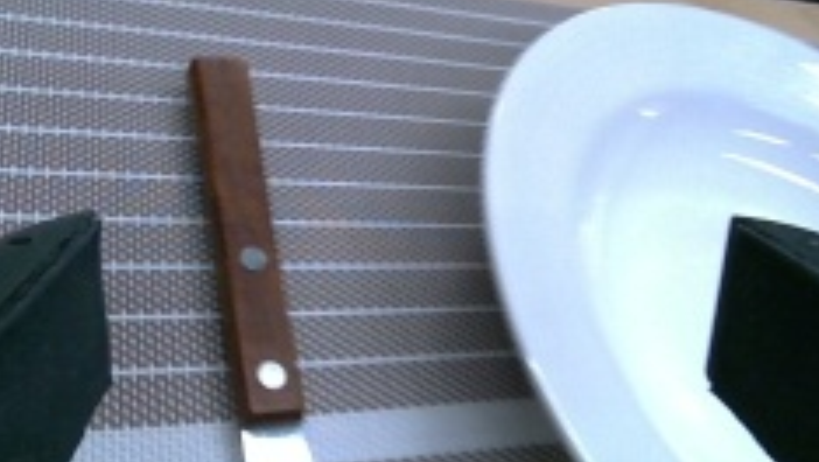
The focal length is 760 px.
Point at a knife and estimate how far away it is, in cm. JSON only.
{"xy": [253, 257], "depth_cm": 17.3}
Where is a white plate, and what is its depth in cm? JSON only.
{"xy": [680, 120], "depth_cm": 23.5}
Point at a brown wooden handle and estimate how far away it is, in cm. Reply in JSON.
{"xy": [257, 323], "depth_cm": 16.5}
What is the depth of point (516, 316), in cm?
15.4
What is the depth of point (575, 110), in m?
0.207
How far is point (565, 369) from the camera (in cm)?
15.4
